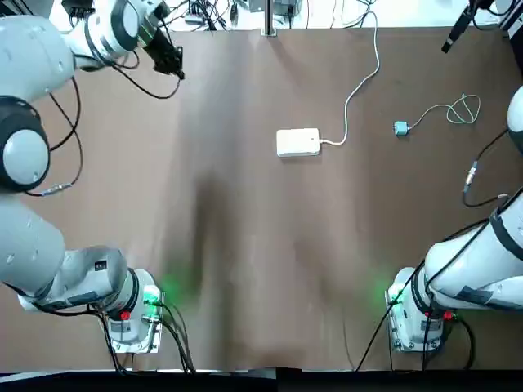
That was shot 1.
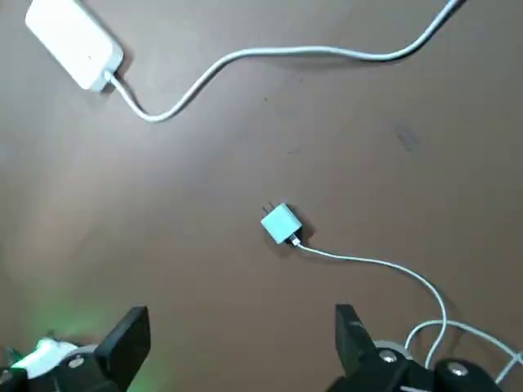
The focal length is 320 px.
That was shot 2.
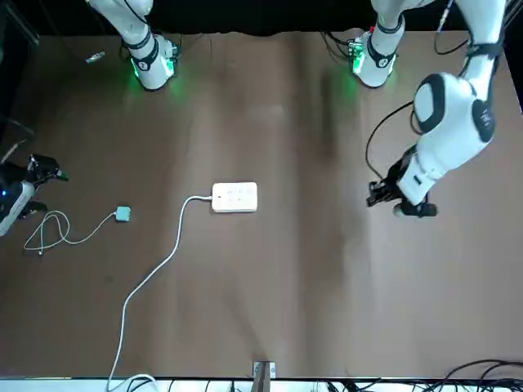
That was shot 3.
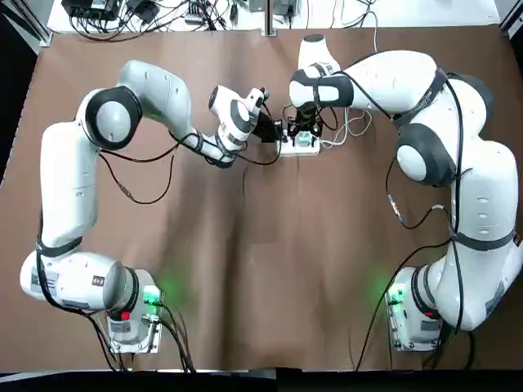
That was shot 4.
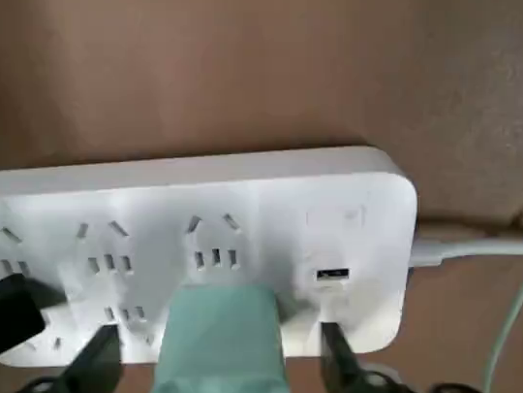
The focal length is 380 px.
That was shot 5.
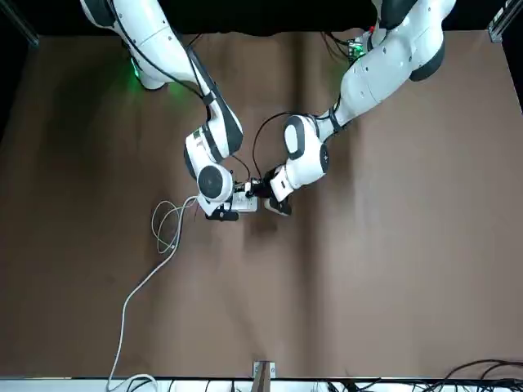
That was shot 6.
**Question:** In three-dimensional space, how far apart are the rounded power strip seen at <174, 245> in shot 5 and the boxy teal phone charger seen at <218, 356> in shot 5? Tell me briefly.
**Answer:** Best guess: 4.3 centimeters.

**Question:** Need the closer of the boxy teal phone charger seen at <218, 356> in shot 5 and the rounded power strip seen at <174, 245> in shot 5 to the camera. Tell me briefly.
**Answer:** That's the boxy teal phone charger.

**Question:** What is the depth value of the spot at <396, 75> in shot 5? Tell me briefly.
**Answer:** It's 14.2 centimeters away.

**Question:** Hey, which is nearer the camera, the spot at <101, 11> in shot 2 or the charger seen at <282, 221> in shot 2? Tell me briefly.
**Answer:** It looks like the charger seen at <282, 221> in shot 2 is nearer.

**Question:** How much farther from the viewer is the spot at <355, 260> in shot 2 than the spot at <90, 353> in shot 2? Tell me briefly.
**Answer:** 34.1 centimeters.

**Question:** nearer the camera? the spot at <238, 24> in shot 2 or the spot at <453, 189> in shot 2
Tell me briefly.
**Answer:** the spot at <453, 189> in shot 2

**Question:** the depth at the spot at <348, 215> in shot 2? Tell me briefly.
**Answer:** Around 44.0 centimeters.

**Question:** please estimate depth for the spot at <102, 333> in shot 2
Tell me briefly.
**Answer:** Roughly 60.1 centimeters.

